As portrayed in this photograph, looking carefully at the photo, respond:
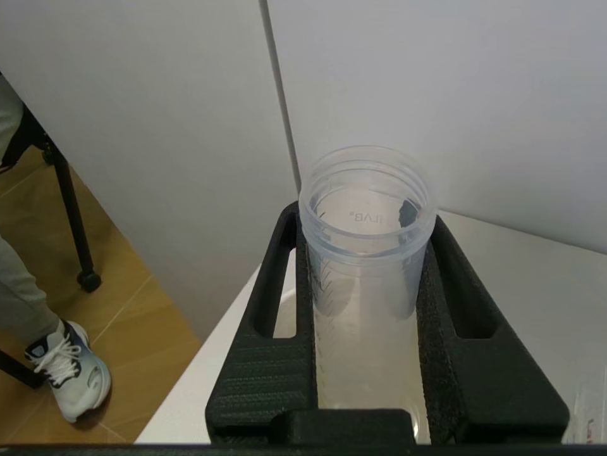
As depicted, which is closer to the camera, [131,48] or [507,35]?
[507,35]

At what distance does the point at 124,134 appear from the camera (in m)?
0.492

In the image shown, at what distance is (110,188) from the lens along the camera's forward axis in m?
0.655

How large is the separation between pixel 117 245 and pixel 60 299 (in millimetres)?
242

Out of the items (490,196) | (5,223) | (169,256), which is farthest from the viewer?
(5,223)

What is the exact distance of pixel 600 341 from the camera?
0.725 feet

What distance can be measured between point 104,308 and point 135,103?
1.036 metres

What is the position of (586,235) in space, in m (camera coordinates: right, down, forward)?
(0.189, 0.005, 0.261)

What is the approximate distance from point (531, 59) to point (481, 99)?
1.36 inches

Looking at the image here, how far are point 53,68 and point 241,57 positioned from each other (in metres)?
0.282

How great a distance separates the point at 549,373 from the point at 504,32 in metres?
0.183

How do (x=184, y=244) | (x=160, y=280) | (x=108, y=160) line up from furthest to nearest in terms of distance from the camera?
(x=160, y=280), (x=184, y=244), (x=108, y=160)

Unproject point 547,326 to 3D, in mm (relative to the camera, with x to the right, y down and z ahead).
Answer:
(145, 58, 233)

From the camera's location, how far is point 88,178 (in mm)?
671

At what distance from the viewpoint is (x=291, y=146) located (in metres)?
0.354

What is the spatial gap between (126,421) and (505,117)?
1.134 meters

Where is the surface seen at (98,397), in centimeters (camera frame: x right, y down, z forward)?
(-51.3, 42.4, 104.5)

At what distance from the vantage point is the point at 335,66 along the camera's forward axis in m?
0.268

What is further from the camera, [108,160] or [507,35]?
[108,160]

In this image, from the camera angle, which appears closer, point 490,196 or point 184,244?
point 490,196

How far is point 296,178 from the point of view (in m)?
0.384

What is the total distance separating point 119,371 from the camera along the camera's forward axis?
3.737ft

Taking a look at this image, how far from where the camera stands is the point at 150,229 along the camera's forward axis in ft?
2.298
